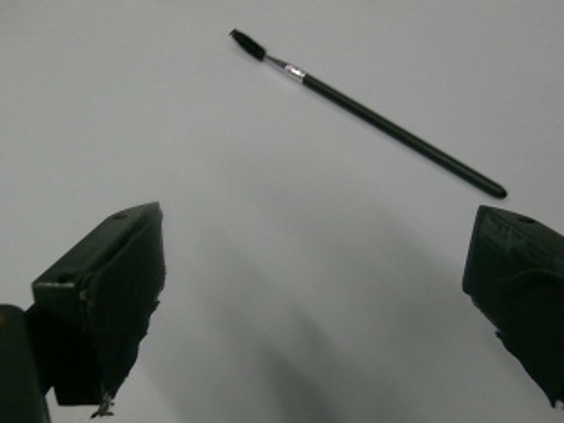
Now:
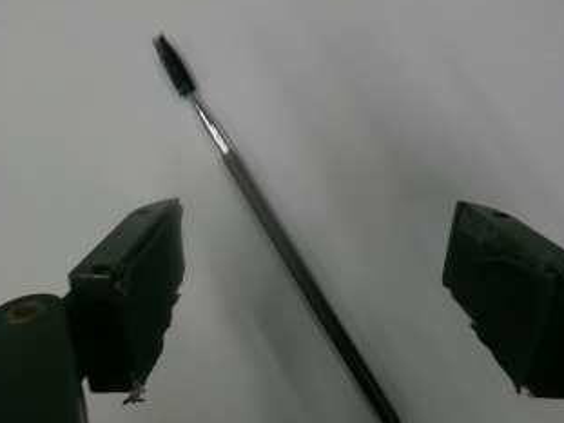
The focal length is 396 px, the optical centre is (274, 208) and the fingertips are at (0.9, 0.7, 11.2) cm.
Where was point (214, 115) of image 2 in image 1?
[286, 61]
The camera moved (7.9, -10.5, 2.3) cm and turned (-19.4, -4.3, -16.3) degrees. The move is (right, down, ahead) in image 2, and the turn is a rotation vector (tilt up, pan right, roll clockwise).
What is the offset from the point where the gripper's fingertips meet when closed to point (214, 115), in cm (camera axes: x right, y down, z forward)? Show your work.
Match in image 1: (286, 61)
Lens distortion: small
Corrected for the turn = (286, 61) rotated by (19.4, 4.3, 16.3) degrees = (394, -105)
Parallax in y = -105 - 115 = -220 px
Pixels from centre = -105 - 208 = -313 px
Depth = (focal length * move down - pixels from centre * move ahead) / parallax = (396 * (-10.5) - (-313) * 2.3) / (-220) = (-4158 - (-719.9)) / (-220) = -3438.1 / (-220) = 15.6 cm
Right of the camera = (x - centre x) * depth / focal length = (214 - 274) * 15.6 / 396 = -2.4 cm
Down from the camera = (y - centre y) * depth / focal length = (115 - 208) * 15.6 / 396 = -3.7 cm
From the fingertips = (right, down, depth) - fingertips = (-2.4, -3.7, 15.6) - (0.9, 0.7, 11.2) = (-3.3, -4.4, 4.4) cm
If I closed now, would that point be between the fingertips? no
